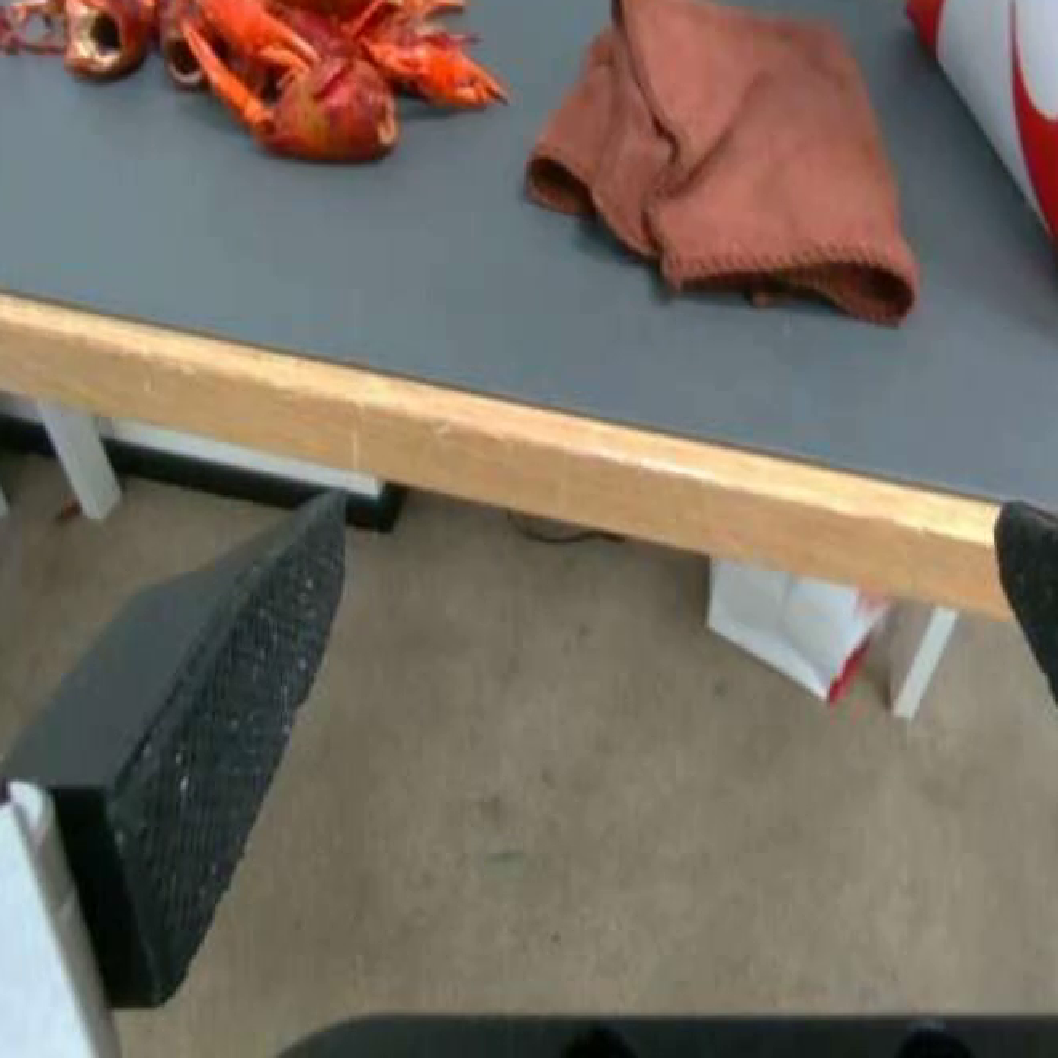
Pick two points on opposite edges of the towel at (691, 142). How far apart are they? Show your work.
True span ≈ 13.1 cm
Edge pixels: (555, 110), (896, 192)
Apparent span = √((896 - 555)² + (192 - 110)²) = 351 px
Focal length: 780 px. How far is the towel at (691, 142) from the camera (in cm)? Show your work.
Distance = focal length × true span / apparent span = 780 × 13.1 / 351 = 29.1 cm
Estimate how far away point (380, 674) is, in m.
1.030
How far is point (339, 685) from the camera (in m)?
1.018
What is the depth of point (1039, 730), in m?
1.037
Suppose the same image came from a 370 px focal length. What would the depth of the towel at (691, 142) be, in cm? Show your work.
Distance = focal length × true span / apparent span = 370 × 13.1 / 351 = 13.8 cm
